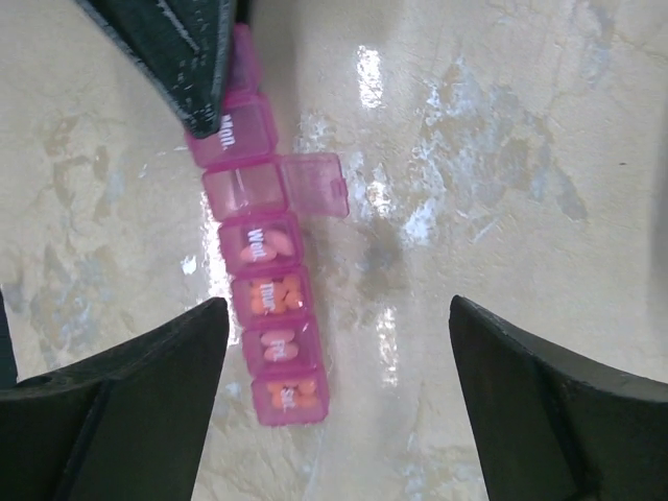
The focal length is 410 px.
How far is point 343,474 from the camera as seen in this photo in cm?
25.1

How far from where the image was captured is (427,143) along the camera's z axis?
228mm

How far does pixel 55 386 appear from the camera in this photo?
70 mm

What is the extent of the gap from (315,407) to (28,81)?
0.756 feet

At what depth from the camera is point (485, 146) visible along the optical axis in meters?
0.230

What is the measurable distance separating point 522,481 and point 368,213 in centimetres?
16.3

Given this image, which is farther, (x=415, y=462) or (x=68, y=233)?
(x=415, y=462)

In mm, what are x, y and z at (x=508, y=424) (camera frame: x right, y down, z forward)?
(39, 39, 96)

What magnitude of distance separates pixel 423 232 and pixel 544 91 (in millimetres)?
103

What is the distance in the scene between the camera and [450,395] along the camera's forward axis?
247 millimetres

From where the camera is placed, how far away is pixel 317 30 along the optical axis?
0.219 metres

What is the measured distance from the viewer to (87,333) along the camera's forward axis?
235 mm

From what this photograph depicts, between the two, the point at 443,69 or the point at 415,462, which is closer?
the point at 443,69

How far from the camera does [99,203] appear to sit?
8.90 inches

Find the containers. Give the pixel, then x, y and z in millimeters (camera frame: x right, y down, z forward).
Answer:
[273,344], at (-35, 45, 211)

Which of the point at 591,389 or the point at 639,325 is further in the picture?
the point at 639,325

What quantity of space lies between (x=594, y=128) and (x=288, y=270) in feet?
0.621

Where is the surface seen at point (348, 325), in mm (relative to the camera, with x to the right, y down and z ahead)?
(3, 40, 240)
